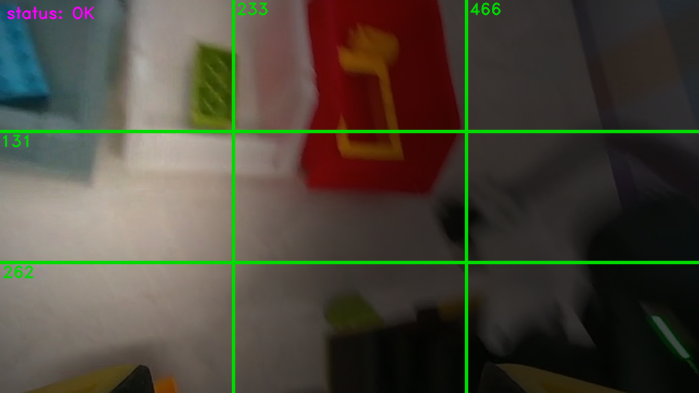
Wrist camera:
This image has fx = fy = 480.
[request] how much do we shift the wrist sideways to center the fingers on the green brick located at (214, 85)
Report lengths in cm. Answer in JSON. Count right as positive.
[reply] {"right_cm": -7.6}
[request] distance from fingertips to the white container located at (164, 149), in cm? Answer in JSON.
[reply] {"estimate_cm": 25.1}
